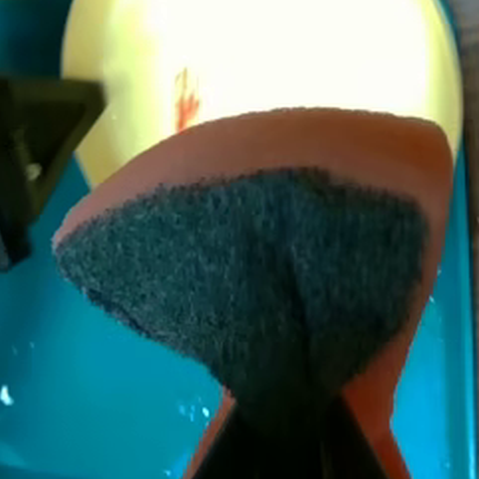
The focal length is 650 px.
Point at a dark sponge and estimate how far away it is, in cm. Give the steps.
Pixel: (257, 269)
Edge pixels: (170, 187), (380, 348)
Apparent span = √((380 − 170)² + (348 − 187)²) = 265 px
Actual span ≈ 3.4 cm
Distance from the camera = focal length × actual span ÷ apparent span = 650 × 3.4 ÷ 265 = 8.3 cm
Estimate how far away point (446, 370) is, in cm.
30.6
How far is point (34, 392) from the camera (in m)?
0.401
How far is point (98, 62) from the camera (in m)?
0.308
